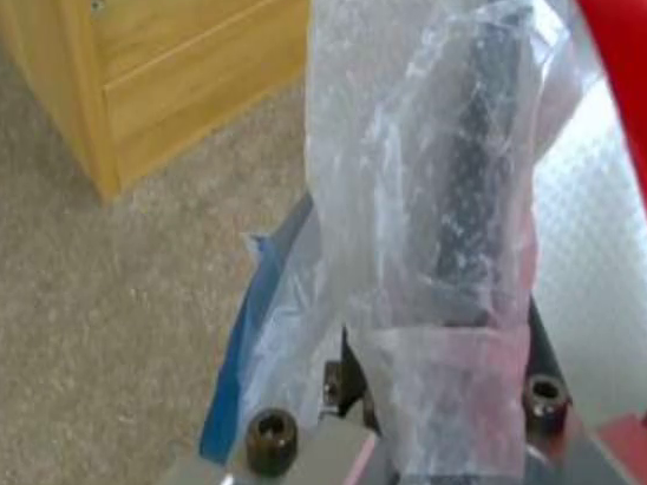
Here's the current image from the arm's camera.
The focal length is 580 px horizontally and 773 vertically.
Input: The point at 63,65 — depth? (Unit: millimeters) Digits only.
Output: 451
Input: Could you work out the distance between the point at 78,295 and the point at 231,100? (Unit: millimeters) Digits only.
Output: 187
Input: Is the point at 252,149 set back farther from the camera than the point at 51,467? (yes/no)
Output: Yes
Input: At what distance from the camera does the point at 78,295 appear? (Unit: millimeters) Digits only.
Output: 467
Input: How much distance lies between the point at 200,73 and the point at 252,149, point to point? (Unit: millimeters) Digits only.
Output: 74
